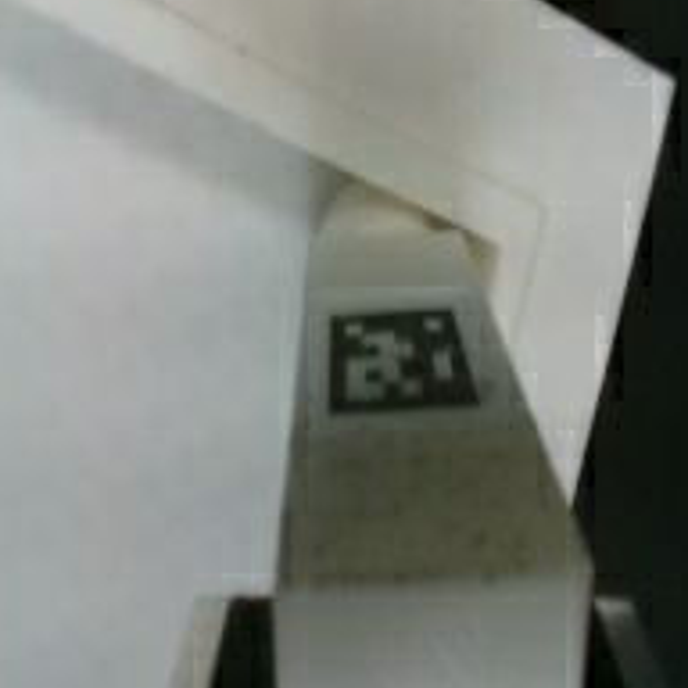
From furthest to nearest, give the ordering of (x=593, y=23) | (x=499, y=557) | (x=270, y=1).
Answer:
1. (x=593, y=23)
2. (x=270, y=1)
3. (x=499, y=557)

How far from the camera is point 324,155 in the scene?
0.356ft

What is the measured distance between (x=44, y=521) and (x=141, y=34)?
3.38 inches

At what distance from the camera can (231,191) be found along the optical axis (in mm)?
135

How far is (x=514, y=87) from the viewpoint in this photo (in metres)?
0.107

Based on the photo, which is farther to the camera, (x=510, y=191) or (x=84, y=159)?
(x=84, y=159)

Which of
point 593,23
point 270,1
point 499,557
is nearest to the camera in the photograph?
point 499,557

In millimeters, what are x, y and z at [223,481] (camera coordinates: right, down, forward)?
(-32, 20, 151)

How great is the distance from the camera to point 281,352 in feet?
0.473

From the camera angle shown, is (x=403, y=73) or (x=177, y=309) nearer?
(x=403, y=73)

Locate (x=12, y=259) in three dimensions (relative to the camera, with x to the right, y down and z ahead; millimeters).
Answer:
(-78, -11, 138)

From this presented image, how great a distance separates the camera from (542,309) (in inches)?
4.57

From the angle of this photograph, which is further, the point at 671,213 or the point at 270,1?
the point at 671,213

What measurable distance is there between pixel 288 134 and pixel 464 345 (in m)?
0.043

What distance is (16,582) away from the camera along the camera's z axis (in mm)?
155

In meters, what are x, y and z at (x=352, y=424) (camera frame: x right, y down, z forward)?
(0.001, 0.006, 0.074)

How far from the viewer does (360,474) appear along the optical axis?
6.8 cm

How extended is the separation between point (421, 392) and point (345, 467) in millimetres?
14

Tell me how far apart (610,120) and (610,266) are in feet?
0.056

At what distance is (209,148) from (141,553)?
0.065 m

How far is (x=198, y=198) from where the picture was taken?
13.6 cm

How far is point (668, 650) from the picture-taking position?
0.169 meters
